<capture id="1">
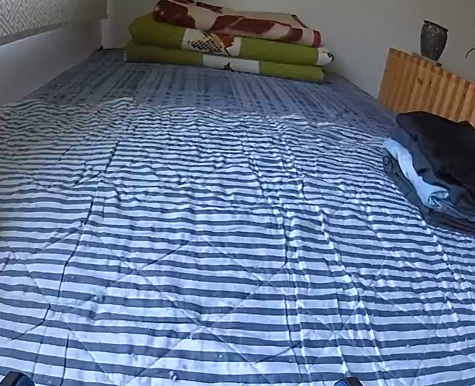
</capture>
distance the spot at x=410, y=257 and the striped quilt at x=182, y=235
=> 34.8 cm
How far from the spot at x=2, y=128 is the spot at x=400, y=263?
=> 87.4 cm
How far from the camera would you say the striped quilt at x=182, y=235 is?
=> 46.0 cm
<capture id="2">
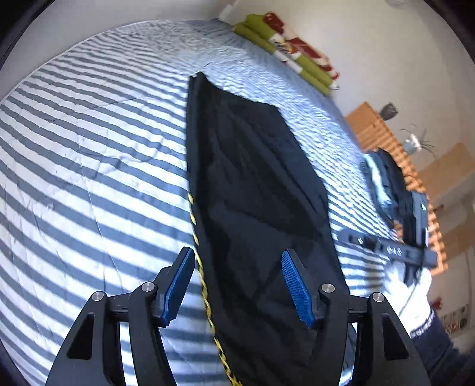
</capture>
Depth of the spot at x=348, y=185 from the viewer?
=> 47.9 cm
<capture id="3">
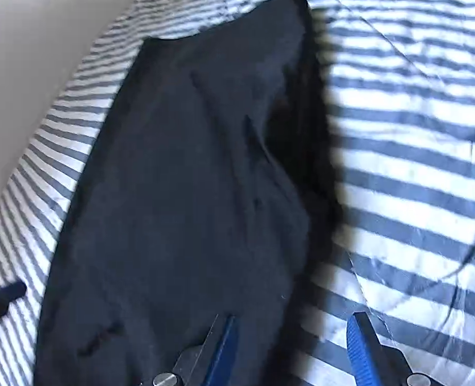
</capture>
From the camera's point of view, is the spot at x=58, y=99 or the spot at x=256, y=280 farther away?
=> The spot at x=58, y=99
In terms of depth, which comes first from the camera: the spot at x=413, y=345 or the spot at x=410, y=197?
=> The spot at x=413, y=345
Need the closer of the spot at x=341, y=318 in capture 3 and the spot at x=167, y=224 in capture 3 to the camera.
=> The spot at x=341, y=318 in capture 3
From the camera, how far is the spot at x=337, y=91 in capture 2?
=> 147.2 cm
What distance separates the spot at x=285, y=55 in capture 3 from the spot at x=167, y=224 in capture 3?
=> 15.5 cm
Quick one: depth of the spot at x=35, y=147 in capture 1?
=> 63.9 cm
